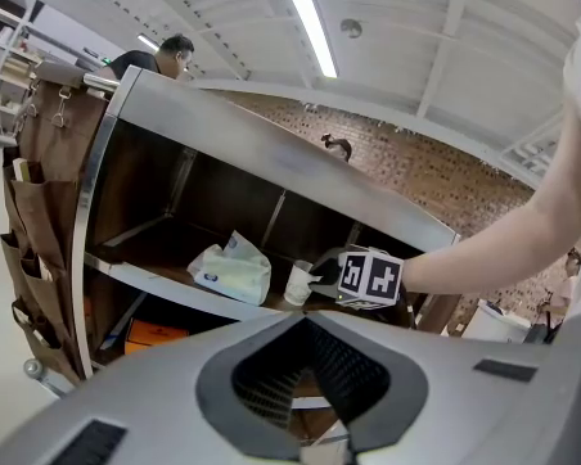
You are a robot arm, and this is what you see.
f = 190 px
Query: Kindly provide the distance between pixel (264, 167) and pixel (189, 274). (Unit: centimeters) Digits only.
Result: 26.8
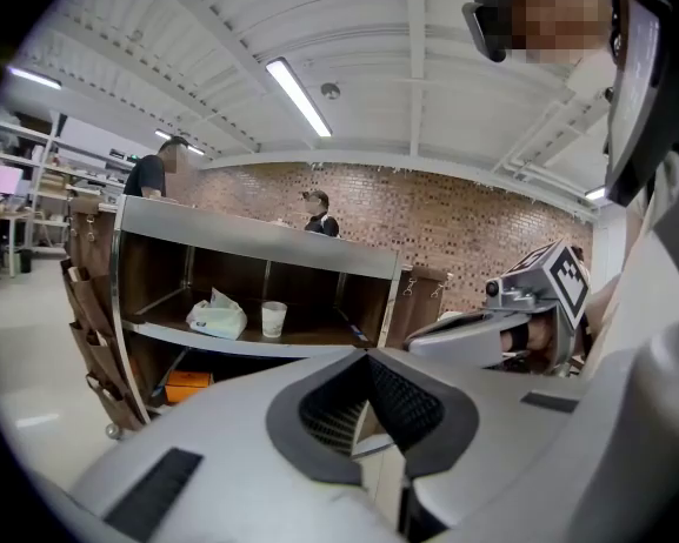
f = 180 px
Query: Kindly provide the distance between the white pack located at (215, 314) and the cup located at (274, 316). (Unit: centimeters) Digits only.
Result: 16.4
